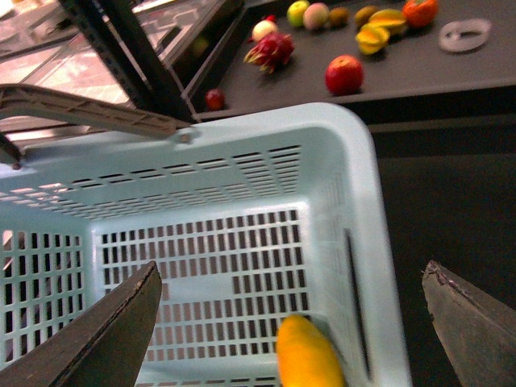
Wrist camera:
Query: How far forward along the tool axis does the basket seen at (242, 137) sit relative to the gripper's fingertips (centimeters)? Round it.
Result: Around 13 cm.
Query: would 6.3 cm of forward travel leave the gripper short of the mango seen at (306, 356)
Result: Yes.
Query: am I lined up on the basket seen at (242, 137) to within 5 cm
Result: Yes.
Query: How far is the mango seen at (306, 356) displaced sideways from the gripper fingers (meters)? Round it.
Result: Right: 0.04 m.
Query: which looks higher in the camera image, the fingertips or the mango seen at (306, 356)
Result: The fingertips.
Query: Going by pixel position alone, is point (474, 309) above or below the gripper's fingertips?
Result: Below.
